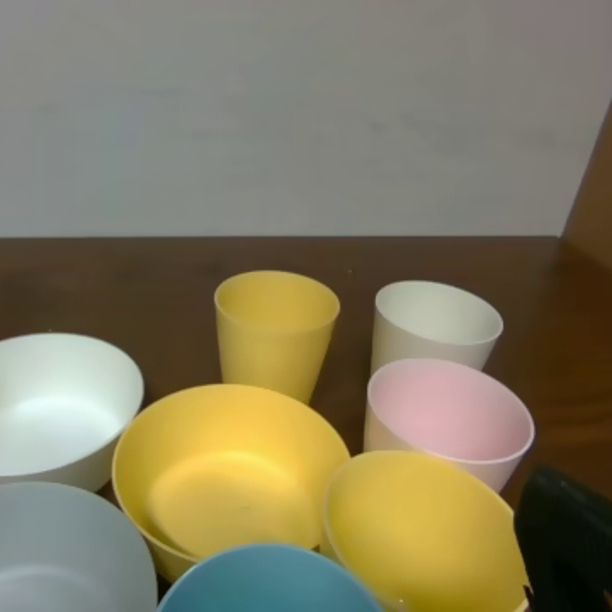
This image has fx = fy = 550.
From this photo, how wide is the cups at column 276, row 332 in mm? About 70mm.
